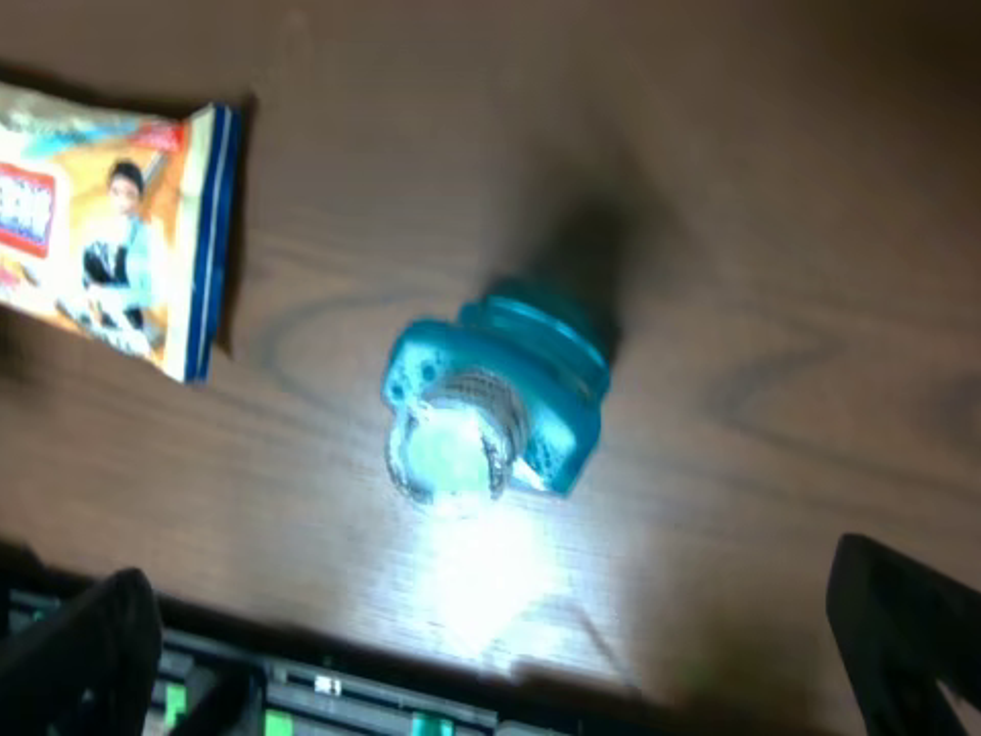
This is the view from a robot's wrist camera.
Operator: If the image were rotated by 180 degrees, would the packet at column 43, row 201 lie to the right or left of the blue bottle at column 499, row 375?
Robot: right
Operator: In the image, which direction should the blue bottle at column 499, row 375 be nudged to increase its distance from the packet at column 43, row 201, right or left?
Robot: right
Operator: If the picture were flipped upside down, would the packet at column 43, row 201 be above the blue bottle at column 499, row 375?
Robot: no
